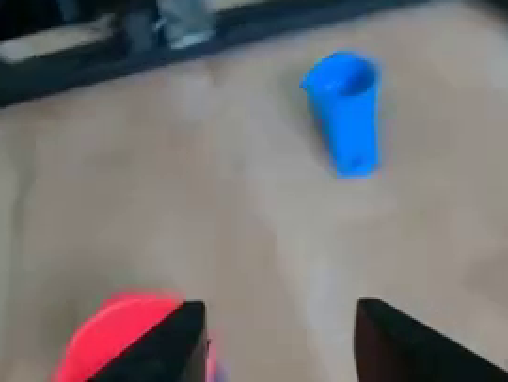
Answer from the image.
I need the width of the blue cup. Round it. Roughly 0.05 m.
